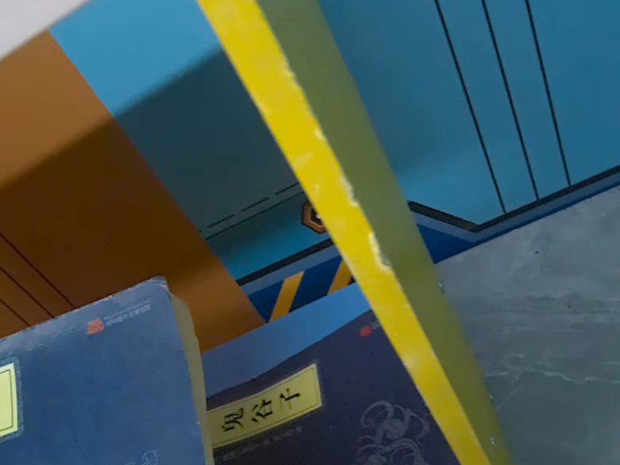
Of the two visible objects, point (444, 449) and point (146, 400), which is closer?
point (146, 400)

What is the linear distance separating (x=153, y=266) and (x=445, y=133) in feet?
1.203

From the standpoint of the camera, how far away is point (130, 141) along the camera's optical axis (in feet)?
1.858

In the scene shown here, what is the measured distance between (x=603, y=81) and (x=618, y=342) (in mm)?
242

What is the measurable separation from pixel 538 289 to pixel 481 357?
0.297ft

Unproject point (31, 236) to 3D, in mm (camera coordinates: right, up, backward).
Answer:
(-317, -7, -630)

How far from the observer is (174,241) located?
0.630m

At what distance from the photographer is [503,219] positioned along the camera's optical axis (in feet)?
1.970

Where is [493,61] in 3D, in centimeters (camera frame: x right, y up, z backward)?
(17.5, 14.9, -51.2)

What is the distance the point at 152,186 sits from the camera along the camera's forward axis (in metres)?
0.594

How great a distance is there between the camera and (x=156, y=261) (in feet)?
2.122

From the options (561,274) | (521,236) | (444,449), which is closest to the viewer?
(444,449)

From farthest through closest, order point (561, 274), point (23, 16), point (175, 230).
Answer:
point (175, 230) > point (561, 274) > point (23, 16)

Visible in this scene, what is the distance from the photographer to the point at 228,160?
575 millimetres

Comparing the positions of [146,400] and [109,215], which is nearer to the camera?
[146,400]

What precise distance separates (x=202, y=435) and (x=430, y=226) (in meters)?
0.439

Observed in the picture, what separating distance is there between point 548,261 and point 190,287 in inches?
16.32

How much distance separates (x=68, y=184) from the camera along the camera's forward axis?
59.5 cm

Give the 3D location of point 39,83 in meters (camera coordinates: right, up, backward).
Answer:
(-0.257, 0.130, -0.538)

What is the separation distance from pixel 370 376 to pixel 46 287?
0.509m

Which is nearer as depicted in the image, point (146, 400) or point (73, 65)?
point (146, 400)

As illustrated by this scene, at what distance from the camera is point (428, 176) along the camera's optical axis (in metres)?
0.578

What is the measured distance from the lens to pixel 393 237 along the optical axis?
19.6 centimetres
